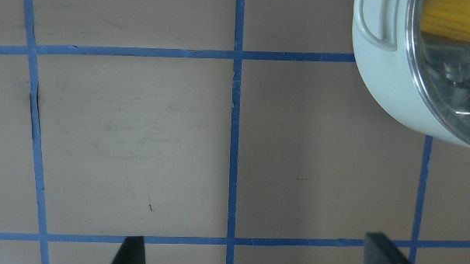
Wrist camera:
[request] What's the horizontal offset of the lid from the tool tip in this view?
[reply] right 23 cm
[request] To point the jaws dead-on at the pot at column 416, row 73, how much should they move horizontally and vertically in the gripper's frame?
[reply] right 15 cm and up 8 cm
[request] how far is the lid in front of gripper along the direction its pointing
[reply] ~24 cm
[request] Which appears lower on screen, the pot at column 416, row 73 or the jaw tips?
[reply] the jaw tips
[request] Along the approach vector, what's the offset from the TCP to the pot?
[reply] ~14 cm
